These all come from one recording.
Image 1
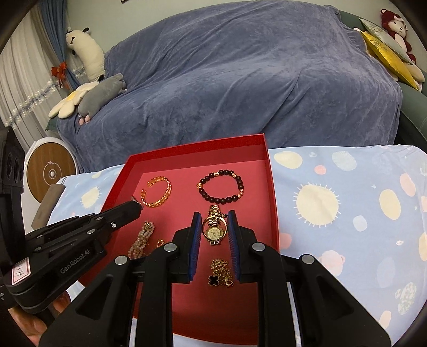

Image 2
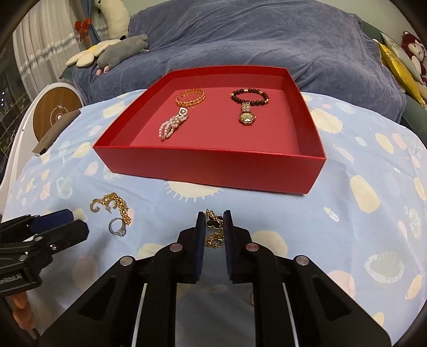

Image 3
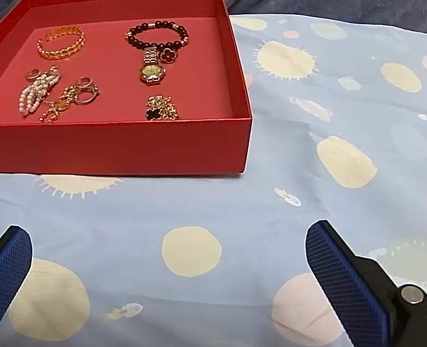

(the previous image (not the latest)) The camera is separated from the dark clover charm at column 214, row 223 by 13 cm.
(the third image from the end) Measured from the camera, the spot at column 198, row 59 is 81 cm away.
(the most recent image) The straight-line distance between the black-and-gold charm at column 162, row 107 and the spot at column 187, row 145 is 8 cm.
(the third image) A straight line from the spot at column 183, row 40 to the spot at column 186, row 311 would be 26 cm long.
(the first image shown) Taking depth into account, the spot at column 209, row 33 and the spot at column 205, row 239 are 109 cm apart.
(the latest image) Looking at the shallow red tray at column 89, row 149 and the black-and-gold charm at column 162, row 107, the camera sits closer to the shallow red tray.
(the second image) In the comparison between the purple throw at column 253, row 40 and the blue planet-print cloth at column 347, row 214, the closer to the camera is the blue planet-print cloth.
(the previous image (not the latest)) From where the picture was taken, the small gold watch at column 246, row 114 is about 22 cm away.
